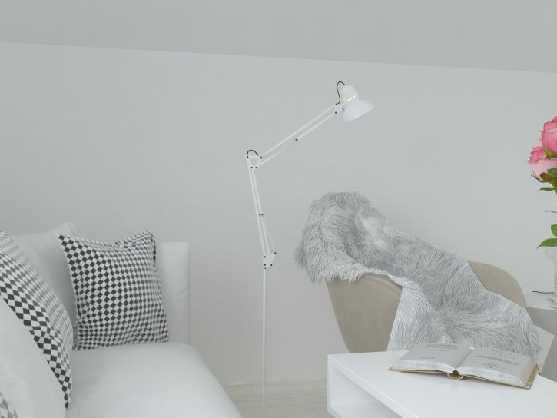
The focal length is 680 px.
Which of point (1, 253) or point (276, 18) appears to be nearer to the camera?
point (1, 253)

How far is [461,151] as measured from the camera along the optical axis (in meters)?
3.67

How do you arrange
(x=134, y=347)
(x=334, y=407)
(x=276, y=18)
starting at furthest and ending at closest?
1. (x=276, y=18)
2. (x=134, y=347)
3. (x=334, y=407)

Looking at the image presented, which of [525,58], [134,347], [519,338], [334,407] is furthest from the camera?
[525,58]

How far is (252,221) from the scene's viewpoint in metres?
3.37

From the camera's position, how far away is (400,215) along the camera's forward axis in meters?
3.59

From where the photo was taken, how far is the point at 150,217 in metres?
3.23

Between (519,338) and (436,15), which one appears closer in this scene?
(519,338)

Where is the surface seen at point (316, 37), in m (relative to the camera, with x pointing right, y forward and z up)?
(0.18, 3.29, 0.82)

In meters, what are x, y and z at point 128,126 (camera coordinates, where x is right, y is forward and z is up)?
(-0.71, 3.19, 0.39)

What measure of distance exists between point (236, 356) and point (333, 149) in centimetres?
115

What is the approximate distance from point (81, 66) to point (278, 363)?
1729 mm

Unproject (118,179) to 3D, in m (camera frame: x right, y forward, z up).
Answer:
(-0.75, 3.19, 0.14)

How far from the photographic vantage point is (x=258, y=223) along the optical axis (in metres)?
2.52

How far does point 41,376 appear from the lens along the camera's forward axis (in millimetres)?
1285

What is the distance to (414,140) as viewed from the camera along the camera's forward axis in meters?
3.60

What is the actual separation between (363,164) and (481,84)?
2.62 ft

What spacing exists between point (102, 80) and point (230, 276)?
1114 mm

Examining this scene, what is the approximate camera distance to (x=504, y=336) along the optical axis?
247 cm

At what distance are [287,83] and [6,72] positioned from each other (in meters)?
1.32

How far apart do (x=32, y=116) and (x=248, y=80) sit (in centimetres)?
103

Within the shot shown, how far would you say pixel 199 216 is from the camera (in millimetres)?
3297
